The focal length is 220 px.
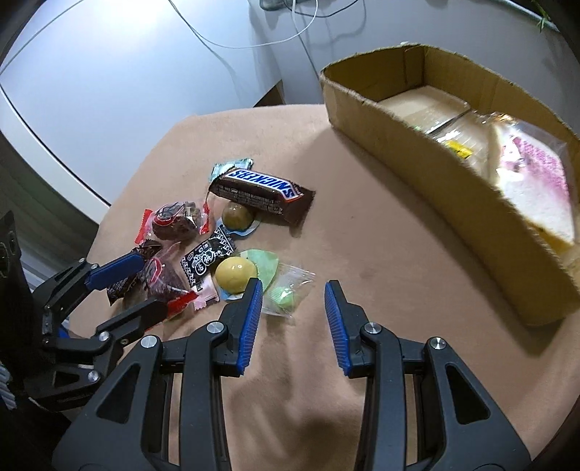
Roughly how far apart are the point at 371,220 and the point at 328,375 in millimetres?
105

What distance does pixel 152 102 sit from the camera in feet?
1.04

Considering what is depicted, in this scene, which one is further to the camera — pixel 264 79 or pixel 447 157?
pixel 264 79

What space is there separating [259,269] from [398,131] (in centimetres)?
12.6

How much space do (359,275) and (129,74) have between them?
0.47m

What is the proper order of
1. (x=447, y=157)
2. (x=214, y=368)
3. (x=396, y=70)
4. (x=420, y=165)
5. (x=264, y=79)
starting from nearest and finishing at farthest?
(x=214, y=368)
(x=447, y=157)
(x=420, y=165)
(x=396, y=70)
(x=264, y=79)

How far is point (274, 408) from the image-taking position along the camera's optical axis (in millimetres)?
103

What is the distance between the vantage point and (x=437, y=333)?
0.323 feet

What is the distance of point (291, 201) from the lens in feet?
0.52

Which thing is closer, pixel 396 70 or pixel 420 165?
pixel 420 165

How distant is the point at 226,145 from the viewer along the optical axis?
251 mm

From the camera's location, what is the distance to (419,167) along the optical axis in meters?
0.12

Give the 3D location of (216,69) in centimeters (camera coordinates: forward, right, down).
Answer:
(41.3, -18.1, -38.1)

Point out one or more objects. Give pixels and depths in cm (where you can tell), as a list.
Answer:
- yellow ball sweet (236, 274): 14.2 cm
- small green sweet (285, 294): 13.5 cm
- pink-printed bag (533, 181)

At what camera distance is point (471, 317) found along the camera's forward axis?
0.09 metres

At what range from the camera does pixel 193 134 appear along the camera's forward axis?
0.997ft

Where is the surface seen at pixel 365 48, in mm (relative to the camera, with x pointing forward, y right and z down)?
(419, 193, -470)

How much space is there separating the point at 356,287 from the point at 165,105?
0.46 metres
